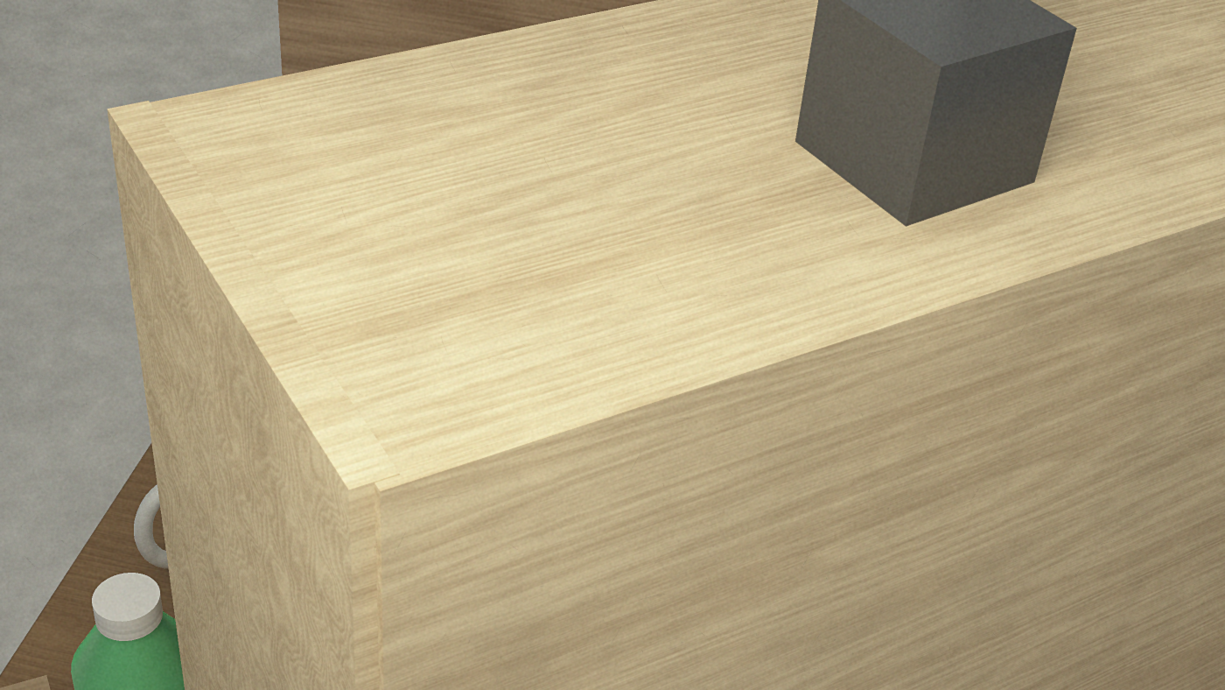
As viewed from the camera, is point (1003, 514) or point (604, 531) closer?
point (604, 531)

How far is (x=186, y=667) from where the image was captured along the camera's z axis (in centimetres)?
72.9

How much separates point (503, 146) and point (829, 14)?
0.12 meters

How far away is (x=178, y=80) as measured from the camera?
8.951ft

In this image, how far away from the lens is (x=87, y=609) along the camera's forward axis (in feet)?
3.05

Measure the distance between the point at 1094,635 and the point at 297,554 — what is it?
37.2 cm

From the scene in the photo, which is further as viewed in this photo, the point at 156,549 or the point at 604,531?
the point at 156,549

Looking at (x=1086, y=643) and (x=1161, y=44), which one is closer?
(x=1161, y=44)

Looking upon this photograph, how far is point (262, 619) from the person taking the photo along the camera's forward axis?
1.846ft

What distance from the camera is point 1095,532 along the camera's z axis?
649 mm

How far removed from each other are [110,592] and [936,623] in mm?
374

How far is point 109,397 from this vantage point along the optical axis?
82.57 inches

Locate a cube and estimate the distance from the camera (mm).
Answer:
(932, 98), 514 mm

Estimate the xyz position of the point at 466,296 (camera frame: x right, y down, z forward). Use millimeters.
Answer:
(-44, -15, 496)

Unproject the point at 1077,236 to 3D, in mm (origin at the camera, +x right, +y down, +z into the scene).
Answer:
(154, -36, 546)

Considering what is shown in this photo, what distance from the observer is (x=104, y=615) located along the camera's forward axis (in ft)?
2.43

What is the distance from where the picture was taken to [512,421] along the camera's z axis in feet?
1.49

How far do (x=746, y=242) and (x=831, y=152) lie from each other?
0.190 feet
